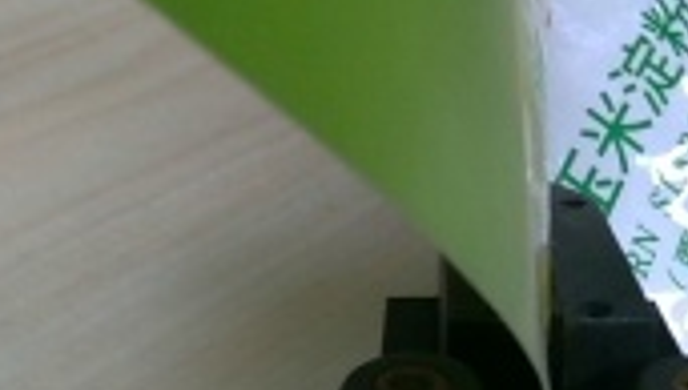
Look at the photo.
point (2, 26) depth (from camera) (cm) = 22.0
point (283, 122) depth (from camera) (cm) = 22.5
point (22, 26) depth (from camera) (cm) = 22.1
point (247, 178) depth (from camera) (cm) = 21.2
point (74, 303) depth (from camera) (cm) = 18.5
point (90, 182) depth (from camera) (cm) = 20.1
